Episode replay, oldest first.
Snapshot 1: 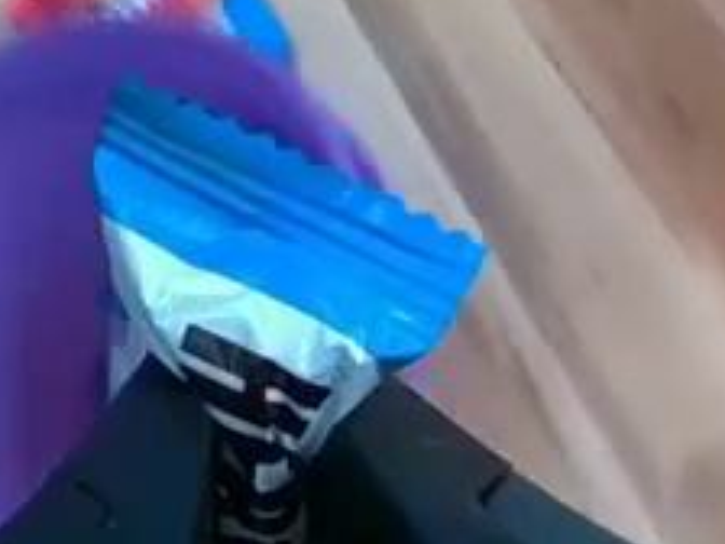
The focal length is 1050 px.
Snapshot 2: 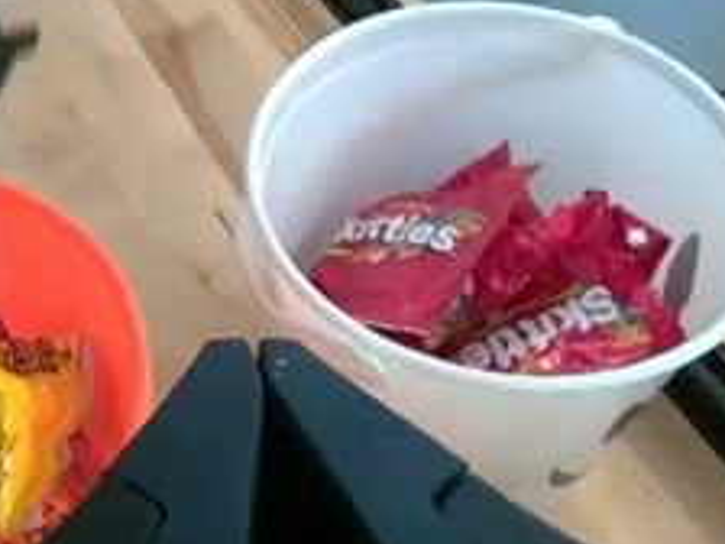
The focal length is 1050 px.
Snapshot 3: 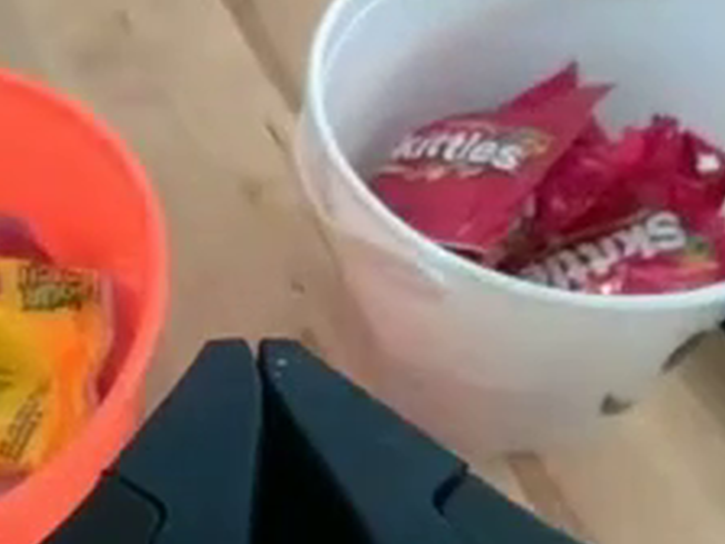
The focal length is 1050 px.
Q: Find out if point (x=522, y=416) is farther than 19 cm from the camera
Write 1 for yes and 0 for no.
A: 1
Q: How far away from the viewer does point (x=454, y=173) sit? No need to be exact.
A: around 33 cm
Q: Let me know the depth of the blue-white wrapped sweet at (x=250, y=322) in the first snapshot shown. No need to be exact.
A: around 9 cm
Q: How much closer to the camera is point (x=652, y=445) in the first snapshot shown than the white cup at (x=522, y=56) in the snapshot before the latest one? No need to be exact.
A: 7 cm
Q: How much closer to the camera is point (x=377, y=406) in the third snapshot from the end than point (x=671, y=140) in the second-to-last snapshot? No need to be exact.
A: 26 cm
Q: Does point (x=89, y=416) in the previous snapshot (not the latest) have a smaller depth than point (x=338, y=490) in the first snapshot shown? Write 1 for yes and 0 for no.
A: 0
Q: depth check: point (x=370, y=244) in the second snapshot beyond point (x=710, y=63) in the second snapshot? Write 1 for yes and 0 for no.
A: 0
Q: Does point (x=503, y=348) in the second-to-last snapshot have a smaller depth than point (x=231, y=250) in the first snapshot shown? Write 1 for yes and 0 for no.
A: 0
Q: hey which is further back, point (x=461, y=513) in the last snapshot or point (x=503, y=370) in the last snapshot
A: point (x=503, y=370) in the last snapshot
